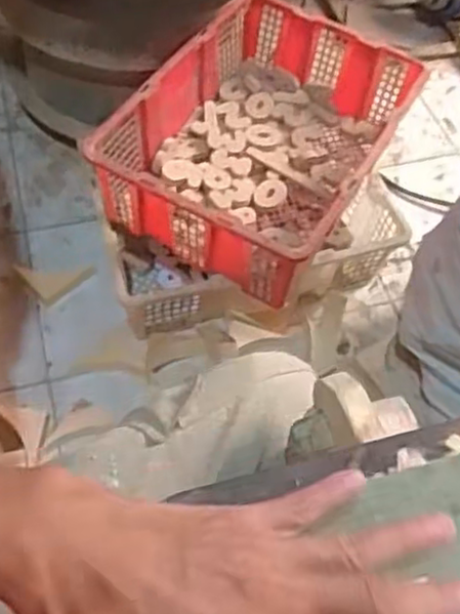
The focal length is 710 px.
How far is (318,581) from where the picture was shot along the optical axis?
0.289 m

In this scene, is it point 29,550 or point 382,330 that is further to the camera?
point 382,330

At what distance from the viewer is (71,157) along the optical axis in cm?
141.3

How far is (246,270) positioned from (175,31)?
0.480 meters

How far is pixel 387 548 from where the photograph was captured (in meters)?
0.313

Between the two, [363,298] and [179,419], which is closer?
[179,419]

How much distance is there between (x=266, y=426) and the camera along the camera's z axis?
487mm

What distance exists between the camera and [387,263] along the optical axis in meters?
1.280

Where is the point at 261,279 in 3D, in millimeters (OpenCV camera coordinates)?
(44, -40, 992)

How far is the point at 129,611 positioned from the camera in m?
0.265

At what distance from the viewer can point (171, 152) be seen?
1.150m

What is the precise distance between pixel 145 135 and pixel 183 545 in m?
0.883

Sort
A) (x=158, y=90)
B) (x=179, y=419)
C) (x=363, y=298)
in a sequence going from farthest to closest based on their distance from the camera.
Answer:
1. (x=363, y=298)
2. (x=158, y=90)
3. (x=179, y=419)

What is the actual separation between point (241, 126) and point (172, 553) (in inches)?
39.16

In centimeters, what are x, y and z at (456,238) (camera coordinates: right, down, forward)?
(31.8, -9.8, 99.1)

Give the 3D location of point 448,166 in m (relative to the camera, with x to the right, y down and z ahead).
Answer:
(0.445, -0.287, 1.422)

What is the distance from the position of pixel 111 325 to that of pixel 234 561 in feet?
3.111

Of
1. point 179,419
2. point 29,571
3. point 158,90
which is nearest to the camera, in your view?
point 29,571

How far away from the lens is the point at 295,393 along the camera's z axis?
1.671 ft

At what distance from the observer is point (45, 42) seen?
1.169 metres

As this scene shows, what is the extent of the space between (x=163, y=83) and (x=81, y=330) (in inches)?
17.03

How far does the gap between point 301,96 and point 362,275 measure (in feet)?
1.103
